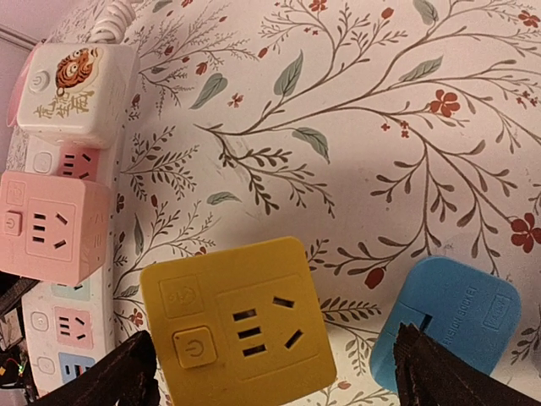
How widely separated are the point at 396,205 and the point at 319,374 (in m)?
0.083

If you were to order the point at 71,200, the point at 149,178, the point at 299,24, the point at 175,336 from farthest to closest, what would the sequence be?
the point at 149,178, the point at 299,24, the point at 71,200, the point at 175,336

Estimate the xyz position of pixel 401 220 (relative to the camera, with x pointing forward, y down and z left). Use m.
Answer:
(0.127, 0.009, -0.061)

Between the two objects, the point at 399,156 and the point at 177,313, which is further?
the point at 399,156

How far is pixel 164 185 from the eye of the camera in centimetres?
19.8

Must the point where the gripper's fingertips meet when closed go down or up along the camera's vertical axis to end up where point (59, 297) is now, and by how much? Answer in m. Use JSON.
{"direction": "down", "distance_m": 0.021}

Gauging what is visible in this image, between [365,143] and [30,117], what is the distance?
0.610 feet

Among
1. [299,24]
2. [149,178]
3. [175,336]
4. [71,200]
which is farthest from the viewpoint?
[149,178]

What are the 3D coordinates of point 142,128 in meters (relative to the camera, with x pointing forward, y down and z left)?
(0.219, -0.060, 0.108)

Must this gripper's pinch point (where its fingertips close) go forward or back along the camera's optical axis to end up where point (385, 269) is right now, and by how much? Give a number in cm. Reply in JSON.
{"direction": "forward", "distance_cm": 3.4}

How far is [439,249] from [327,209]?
0.195 ft

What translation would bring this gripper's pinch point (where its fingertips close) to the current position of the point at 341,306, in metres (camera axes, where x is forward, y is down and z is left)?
(0.041, 0.000, -0.033)

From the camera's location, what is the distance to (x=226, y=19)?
0.195 metres

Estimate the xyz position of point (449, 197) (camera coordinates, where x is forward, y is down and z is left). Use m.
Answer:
(0.118, -0.002, -0.083)

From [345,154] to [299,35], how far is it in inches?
3.41

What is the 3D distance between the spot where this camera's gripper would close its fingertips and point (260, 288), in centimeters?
2.4

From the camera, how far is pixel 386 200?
0.131 m

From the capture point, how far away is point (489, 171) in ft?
0.360

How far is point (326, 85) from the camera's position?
0.152m

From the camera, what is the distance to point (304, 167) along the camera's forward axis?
15.2 centimetres

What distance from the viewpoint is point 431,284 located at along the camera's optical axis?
104 mm

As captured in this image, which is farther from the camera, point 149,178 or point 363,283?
point 149,178

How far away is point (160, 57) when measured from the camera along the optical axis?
22.5cm

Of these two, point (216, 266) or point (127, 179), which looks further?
point (127, 179)

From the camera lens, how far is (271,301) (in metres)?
0.094

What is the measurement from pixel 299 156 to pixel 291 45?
3.01 inches

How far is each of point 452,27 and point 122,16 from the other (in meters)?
0.249
